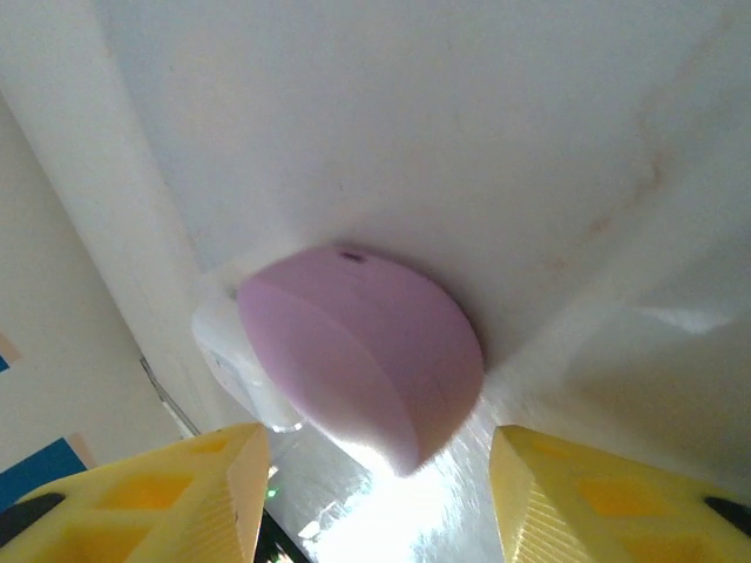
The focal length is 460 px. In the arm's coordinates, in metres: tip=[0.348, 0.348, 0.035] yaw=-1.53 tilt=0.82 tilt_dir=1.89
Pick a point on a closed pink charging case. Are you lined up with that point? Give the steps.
Closed pink charging case: pixel (364, 352)
Spot straight below the gripper: (379, 446)
Error right in the image: about -0.001 m
Error up in the image: about 0.029 m
Image right, in the arm's axes = (cos(yaw), sin(yaw)) = (cos(-1.53), sin(-1.53)) = (0.041, -0.999)
Image up, in the arm's axes = (-sin(yaw), cos(yaw)) = (0.999, 0.041)
Move = error right * image right + error up * image up = -0.001 * (0.041, -0.999) + 0.029 * (0.999, 0.041) = (0.029, 0.002) m
New position = tip + move = (0.348, 0.348) + (0.029, 0.002) = (0.377, 0.350) m
Distance to move = sqrt(0.029^2 + 0.002^2) = 0.029 m
Lined up (within 0.02 m)? 0.029 >= 0.02, so no
